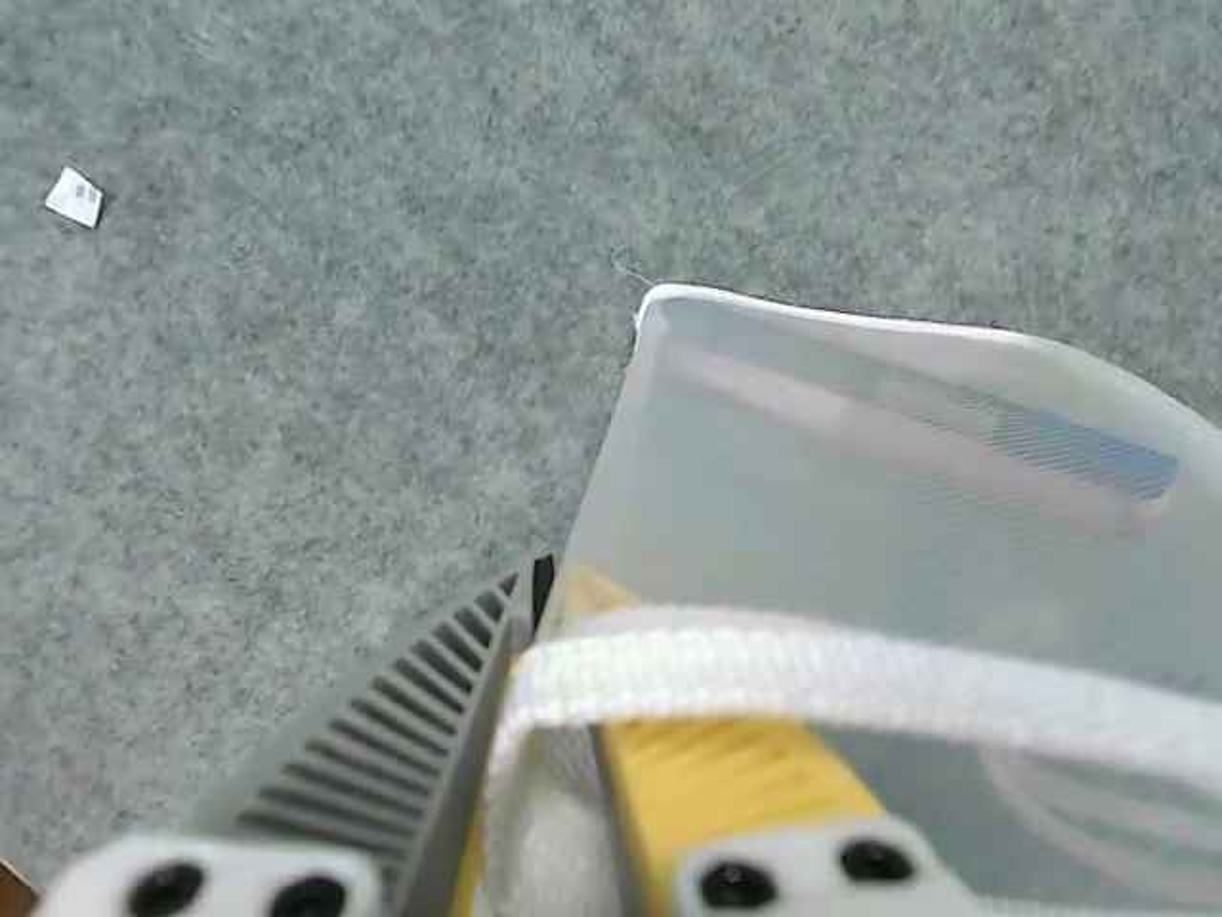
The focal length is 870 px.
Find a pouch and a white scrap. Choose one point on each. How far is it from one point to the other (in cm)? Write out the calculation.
Pouch: pixel (841, 461), depth: about 19.4 cm
White scrap: pixel (75, 197), depth: about 24.4 cm
Offset in the image plane: about 21.3 cm
Depth offset = 24.4 - 19.4 = 5.0 cm
Straight-line distance = sqrt(offset in the image plane^2 + depth offset^2) = sqrt(21.3^2 + 5.0^2) = 21.9 cm
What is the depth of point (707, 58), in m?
0.261
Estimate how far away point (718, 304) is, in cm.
24.1
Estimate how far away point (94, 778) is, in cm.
26.4
